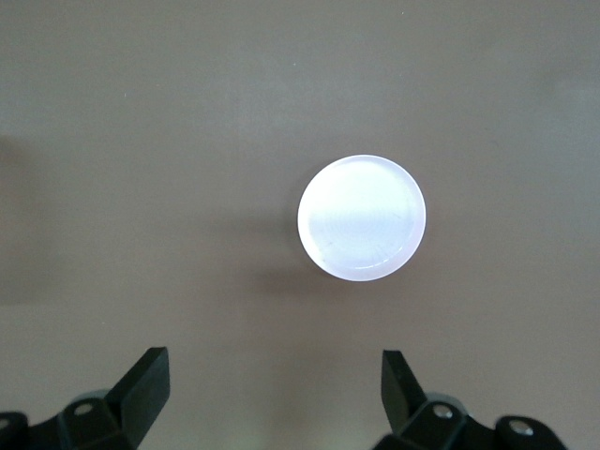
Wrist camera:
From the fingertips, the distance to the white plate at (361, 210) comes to 0.39 metres.
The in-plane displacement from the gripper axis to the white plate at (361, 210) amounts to 0.10 metres to the right and 0.04 metres up.
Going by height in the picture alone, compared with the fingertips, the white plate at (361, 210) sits higher.
